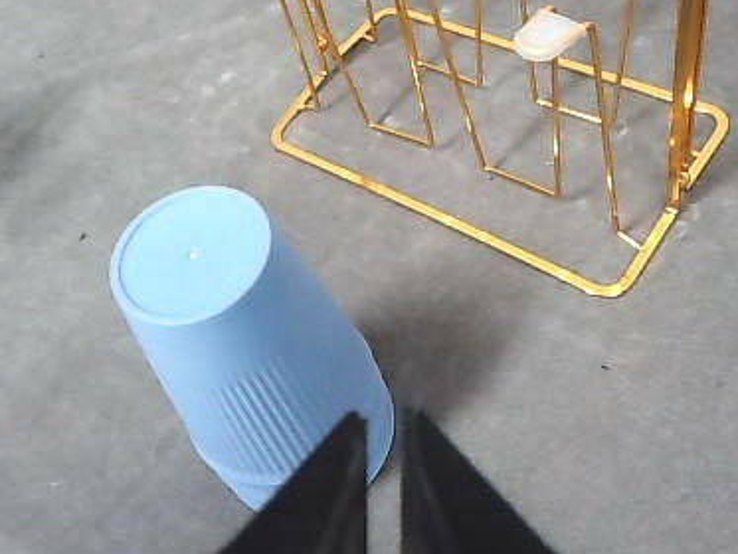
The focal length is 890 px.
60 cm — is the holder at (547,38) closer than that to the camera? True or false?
True.
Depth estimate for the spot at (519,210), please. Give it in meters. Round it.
0.45 m.
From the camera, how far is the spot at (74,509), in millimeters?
420 mm.
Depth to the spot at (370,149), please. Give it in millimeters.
501 mm.
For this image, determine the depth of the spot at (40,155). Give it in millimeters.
560 mm.
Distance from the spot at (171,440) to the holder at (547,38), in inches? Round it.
10 in.
